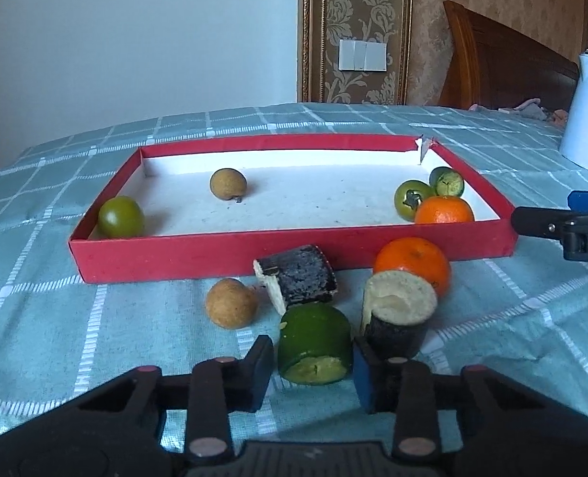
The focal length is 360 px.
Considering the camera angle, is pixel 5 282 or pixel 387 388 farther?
pixel 5 282

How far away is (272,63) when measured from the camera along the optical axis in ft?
2.881

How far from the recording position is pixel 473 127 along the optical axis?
60.2 cm

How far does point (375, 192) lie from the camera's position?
1.063 feet

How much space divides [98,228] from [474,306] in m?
0.258

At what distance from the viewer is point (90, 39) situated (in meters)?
0.621

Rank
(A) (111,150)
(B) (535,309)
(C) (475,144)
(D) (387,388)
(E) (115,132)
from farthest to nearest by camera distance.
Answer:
(E) (115,132) > (C) (475,144) > (A) (111,150) > (B) (535,309) > (D) (387,388)

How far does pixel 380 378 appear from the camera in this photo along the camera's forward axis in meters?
0.096

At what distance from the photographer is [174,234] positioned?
258 millimetres

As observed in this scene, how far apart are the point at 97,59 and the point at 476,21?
4.211 feet

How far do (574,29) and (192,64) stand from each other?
2.659 m

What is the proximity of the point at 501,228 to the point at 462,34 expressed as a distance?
1156 millimetres

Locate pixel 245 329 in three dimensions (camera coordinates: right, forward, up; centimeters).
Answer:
(-2.6, 18.3, -4.8)

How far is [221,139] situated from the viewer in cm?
35.5

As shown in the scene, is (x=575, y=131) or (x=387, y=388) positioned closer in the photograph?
(x=387, y=388)

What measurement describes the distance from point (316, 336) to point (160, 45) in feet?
2.730

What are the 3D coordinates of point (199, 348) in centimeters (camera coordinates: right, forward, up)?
(-4.9, 17.1, -5.5)

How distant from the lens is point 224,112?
0.626 m

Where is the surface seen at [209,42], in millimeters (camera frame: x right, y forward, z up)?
(-213, 771, 485)

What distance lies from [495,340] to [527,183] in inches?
11.93

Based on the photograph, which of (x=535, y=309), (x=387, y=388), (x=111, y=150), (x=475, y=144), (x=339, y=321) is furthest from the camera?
(x=475, y=144)

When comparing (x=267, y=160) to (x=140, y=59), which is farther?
(x=140, y=59)

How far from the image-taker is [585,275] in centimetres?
21.5
